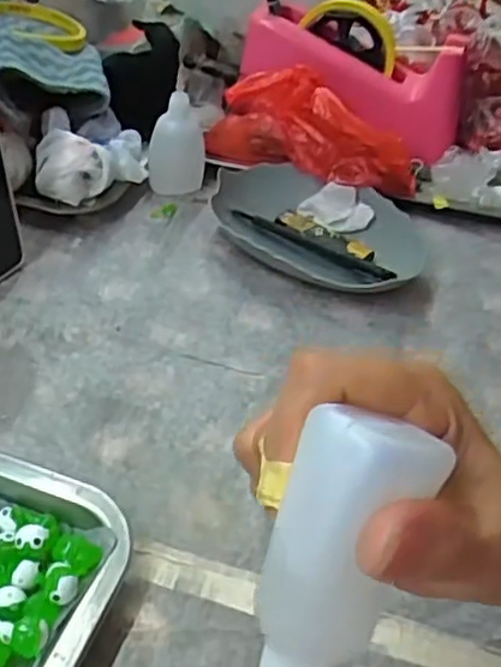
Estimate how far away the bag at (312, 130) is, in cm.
59.9
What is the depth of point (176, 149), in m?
0.59
